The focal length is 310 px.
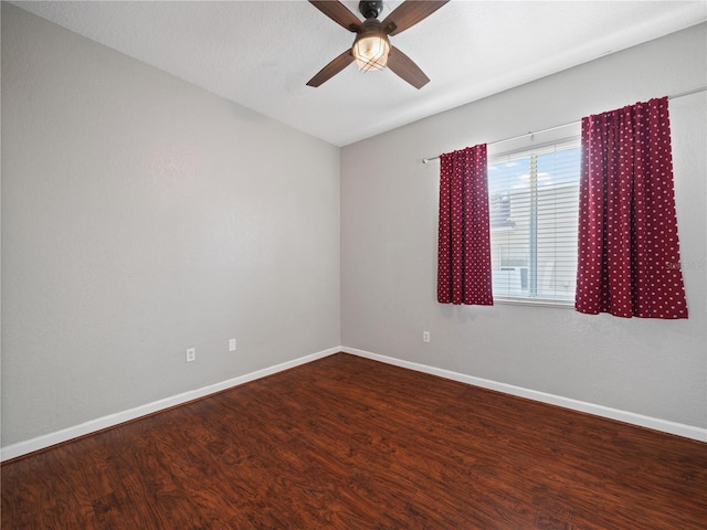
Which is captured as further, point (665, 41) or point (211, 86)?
point (211, 86)

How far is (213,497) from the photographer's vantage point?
5.08ft

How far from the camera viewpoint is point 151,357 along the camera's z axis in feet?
8.00

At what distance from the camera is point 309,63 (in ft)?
7.84

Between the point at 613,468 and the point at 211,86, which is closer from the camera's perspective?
the point at 613,468

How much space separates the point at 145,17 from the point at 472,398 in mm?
3726

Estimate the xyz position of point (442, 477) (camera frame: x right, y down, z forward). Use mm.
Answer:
(489, 1170, 1681)

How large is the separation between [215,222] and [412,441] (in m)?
2.43

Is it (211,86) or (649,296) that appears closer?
(649,296)

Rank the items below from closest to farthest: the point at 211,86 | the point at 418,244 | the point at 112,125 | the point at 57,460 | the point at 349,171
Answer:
1. the point at 57,460
2. the point at 112,125
3. the point at 211,86
4. the point at 418,244
5. the point at 349,171

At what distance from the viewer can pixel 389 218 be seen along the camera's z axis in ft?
11.9

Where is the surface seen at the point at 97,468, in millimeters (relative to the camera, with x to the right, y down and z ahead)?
(-1482, 1181, 1771)

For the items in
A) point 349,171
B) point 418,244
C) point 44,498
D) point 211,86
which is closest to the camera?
point 44,498

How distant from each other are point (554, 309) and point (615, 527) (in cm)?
152

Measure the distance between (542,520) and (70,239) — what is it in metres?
3.16

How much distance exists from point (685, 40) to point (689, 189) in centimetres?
99

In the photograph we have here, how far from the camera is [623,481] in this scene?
1639 mm

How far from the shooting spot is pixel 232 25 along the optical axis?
6.63 feet

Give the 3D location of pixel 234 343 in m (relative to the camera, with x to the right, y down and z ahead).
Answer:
(-1.16, 0.77, 2.98)

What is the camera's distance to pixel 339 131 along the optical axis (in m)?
3.65

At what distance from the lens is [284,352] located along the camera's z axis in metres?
3.43

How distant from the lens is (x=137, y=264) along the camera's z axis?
2.36 meters

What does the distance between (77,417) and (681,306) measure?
4.10m
